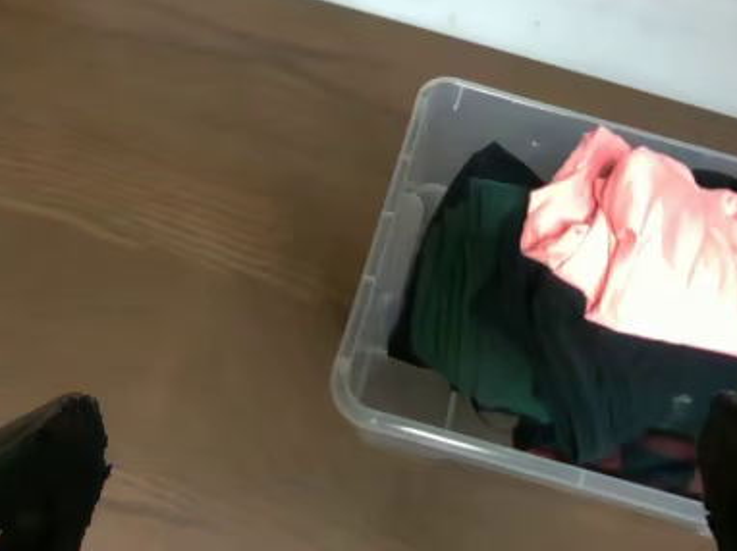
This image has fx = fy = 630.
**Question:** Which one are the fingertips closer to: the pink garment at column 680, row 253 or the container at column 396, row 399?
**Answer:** The pink garment

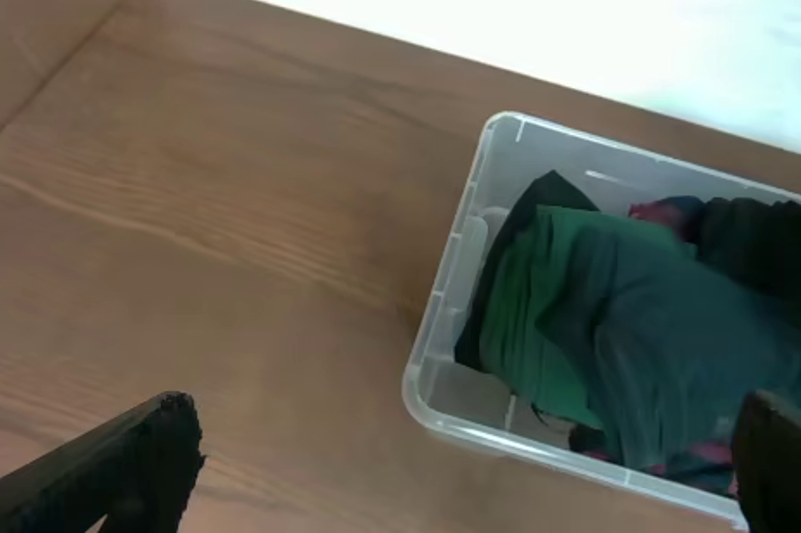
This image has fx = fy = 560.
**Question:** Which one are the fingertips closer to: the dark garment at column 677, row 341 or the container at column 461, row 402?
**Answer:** The dark garment

